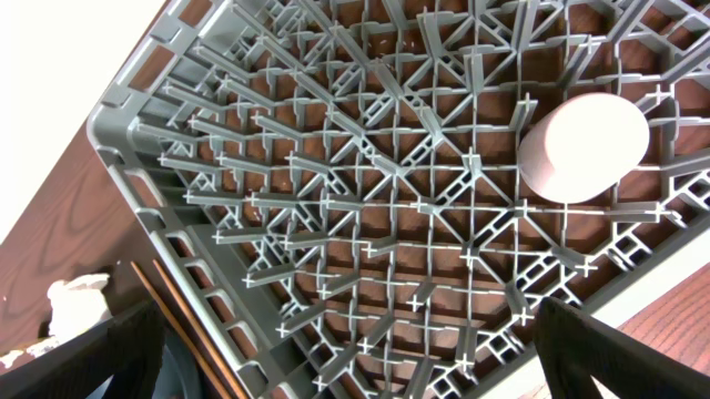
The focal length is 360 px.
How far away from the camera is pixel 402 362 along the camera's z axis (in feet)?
1.125

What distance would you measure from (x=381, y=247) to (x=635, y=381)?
0.261m

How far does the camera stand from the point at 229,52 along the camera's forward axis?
424 millimetres

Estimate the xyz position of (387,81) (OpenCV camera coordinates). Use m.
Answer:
(0.034, -0.110, 0.342)

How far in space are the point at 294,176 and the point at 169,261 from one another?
150mm

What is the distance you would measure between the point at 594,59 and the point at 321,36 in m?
0.262

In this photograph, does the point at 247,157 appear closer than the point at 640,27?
No

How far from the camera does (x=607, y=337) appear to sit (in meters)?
0.072

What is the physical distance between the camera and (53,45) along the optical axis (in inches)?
17.75

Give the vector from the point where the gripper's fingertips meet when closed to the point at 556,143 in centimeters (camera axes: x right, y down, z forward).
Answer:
(13.2, -7.0, 13.6)

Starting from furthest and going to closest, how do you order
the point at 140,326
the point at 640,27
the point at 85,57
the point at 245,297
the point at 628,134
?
1. the point at 85,57
2. the point at 245,297
3. the point at 640,27
4. the point at 628,134
5. the point at 140,326

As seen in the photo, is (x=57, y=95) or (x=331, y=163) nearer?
(x=331, y=163)

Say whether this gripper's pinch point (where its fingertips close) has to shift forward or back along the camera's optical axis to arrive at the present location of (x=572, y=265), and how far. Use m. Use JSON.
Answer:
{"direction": "forward", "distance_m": 0.187}

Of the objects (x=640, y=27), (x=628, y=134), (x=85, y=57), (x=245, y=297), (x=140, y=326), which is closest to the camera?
(x=140, y=326)

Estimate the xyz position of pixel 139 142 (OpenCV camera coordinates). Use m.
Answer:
(-0.262, -0.068, 0.442)

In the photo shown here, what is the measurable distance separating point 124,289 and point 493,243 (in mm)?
482

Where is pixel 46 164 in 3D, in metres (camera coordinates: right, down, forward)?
(-0.478, -0.052, 0.558)

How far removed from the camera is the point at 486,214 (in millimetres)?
328

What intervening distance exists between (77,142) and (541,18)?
2.108ft

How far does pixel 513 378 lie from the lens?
296 millimetres

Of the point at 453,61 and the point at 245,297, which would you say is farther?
the point at 245,297

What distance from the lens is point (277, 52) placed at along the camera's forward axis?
37.6 centimetres

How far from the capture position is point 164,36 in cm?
37.9

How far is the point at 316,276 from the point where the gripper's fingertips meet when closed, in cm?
30.2

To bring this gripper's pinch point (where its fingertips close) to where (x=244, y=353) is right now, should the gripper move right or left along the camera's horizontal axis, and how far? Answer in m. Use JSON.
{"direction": "left", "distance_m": 0.102}

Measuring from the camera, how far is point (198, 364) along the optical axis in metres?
0.442

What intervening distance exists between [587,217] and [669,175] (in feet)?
0.215
